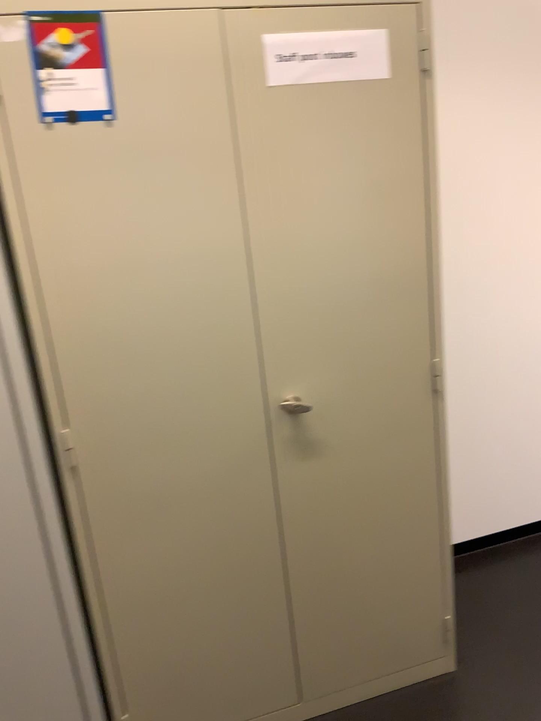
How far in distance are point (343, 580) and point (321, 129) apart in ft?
3.91

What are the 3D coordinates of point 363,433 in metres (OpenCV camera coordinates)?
(0.25, 0.22, 1.60)

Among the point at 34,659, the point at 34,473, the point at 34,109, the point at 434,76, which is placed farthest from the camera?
the point at 434,76

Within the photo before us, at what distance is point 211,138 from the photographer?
1.33 m

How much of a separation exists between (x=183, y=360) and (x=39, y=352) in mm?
317

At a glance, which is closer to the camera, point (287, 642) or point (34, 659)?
point (34, 659)

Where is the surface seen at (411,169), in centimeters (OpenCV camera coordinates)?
(35, -45, 147)

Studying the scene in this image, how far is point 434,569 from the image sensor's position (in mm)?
1755

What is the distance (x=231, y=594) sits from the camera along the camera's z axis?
1.59 m

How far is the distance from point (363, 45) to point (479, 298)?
3.61 ft

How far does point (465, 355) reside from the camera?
2238mm

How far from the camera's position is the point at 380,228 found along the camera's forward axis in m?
1.49

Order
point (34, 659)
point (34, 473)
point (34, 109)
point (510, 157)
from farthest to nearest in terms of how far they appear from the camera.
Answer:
point (510, 157)
point (34, 659)
point (34, 473)
point (34, 109)

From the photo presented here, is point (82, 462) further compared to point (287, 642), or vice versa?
point (287, 642)

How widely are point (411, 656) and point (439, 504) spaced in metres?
0.49

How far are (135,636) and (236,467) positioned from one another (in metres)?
0.51

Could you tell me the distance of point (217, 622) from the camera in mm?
1591

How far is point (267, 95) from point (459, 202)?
104 centimetres

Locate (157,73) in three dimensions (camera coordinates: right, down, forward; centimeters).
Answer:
(-24, -59, 127)

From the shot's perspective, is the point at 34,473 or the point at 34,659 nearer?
the point at 34,473

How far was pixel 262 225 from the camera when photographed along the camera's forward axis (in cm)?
140

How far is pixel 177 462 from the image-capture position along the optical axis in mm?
1464

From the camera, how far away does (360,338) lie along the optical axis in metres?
1.53
